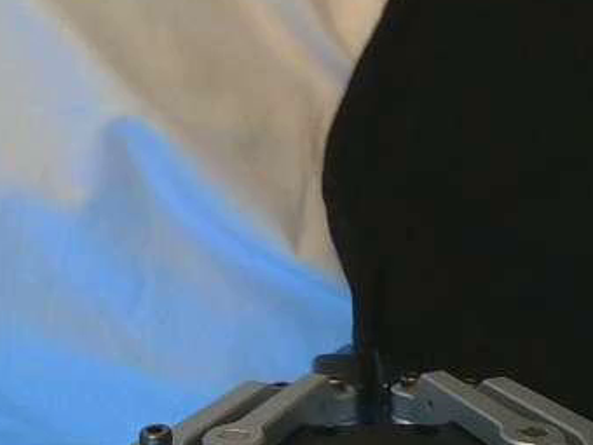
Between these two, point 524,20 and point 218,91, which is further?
point 524,20

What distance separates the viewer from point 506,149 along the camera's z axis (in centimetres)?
30.5

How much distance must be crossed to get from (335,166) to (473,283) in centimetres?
7.5

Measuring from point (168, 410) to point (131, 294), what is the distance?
0.048 metres

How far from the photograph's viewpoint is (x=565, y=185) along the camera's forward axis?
303mm

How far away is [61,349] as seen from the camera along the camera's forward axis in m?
0.259

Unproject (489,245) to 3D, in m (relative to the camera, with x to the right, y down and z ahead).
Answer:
(0.082, 0.010, 0.290)

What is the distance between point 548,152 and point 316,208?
0.113 m

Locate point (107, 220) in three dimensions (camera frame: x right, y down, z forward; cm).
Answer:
(-6.9, -0.1, 25.4)

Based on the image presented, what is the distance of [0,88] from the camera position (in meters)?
0.257

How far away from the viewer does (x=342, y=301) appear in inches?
10.62

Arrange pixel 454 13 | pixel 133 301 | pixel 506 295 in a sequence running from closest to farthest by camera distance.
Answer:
pixel 133 301 → pixel 506 295 → pixel 454 13

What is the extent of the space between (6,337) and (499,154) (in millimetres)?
215

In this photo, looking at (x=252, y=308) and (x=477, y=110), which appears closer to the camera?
(x=252, y=308)

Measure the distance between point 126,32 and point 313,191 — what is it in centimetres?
9.7

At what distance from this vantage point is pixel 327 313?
0.887 ft

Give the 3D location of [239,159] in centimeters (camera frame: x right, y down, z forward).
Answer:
(-2.2, -2.4, 26.8)

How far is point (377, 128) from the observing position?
0.978 feet

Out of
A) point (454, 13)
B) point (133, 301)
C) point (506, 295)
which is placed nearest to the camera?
point (133, 301)

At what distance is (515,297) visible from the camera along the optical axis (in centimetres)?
28.8

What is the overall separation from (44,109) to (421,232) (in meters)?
0.155

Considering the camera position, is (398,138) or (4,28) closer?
(4,28)

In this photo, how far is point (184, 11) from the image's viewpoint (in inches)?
11.45
